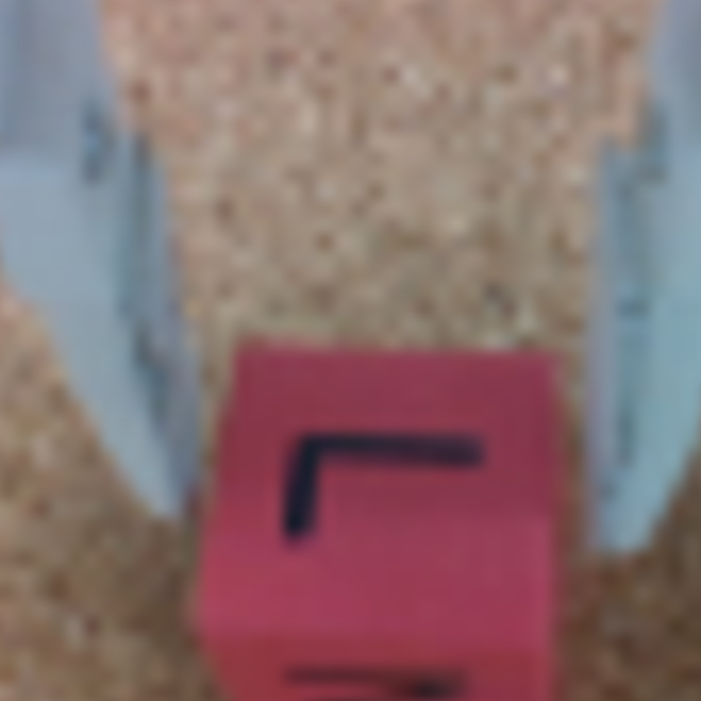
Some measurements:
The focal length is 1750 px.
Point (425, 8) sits 259 mm from the camera.
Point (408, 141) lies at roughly 246 mm from the camera.
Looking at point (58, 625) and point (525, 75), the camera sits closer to point (58, 625).
